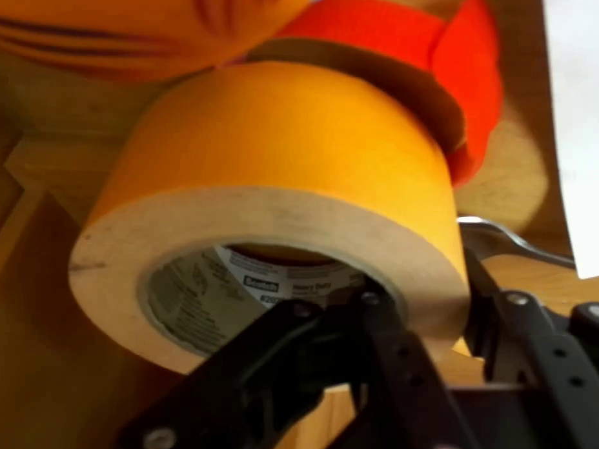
1. What's the range from the camera to the metal utensil at pixel (532, 252)?
It's roughly 19.6 centimetres from the lens.
2. Depth of the orange masking tape at pixel (292, 137) from the viewer?
I'd estimate 11.2 centimetres.
3. Camera-wise, the point at (354, 115) or the point at (568, 424), which is closer?
It's the point at (568, 424).
4. Distance from camera: which is greater, the point at (533, 209) or the point at (565, 366)?
Looks like the point at (533, 209).
5. What's the distance to the point at (419, 422) from the camera position?
Approximately 7.4 centimetres.
6. Looking at this photo, what's the depth of the point at (197, 219)?
I'd say 11.3 centimetres.
7. How far back from the lens is the point at (142, 159)?
Its depth is about 12.1 centimetres.
